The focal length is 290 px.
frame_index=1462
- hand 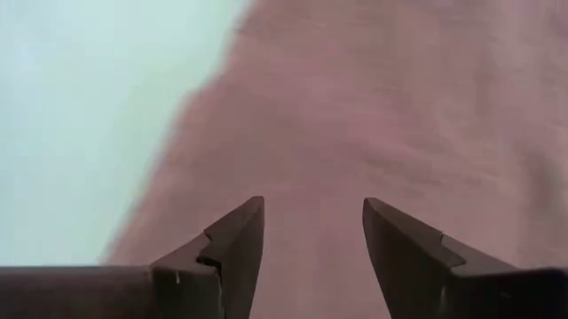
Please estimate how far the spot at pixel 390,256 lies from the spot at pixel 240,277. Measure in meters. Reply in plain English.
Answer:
0.043 m
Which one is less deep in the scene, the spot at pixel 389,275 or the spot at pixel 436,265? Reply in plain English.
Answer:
The spot at pixel 436,265, I think.
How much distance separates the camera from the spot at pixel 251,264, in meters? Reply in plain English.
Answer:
Estimated at 0.084 m.
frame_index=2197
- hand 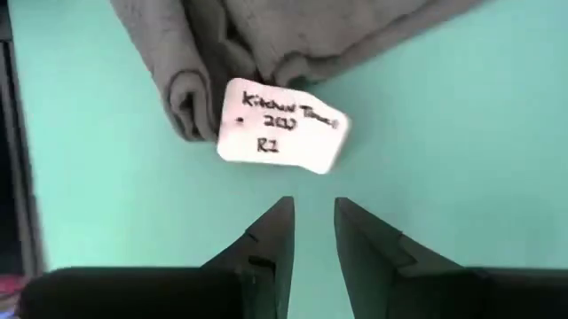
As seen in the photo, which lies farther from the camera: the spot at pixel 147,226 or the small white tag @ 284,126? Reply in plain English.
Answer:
The spot at pixel 147,226, I'd say.
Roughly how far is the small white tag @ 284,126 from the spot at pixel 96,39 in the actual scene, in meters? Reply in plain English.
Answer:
I'd say 0.122 m.
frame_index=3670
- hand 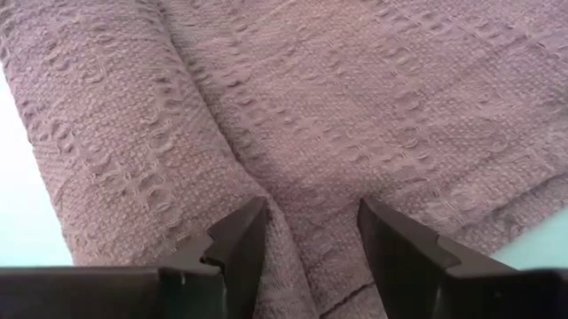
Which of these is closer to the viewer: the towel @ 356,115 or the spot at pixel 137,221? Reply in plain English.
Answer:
Closer: the spot at pixel 137,221
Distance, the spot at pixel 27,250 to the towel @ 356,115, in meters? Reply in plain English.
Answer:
About 0.165 m, straight-line.
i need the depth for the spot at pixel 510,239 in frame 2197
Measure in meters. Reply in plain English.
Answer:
The camera is 0.119 m from the spot at pixel 510,239 in frame 2197.
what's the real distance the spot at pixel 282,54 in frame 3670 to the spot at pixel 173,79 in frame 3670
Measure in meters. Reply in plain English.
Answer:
Straight line: 0.054 m.
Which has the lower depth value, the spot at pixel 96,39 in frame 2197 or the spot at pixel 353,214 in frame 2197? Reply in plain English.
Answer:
Pretty sure it's the spot at pixel 353,214 in frame 2197.
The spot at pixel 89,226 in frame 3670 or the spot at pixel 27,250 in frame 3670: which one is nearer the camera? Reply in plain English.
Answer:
The spot at pixel 89,226 in frame 3670 is in front.
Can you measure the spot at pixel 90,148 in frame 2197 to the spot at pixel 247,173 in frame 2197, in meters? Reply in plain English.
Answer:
It's about 0.098 m.
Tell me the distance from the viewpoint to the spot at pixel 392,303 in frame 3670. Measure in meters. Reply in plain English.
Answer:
Roughly 0.081 m from the viewpoint.
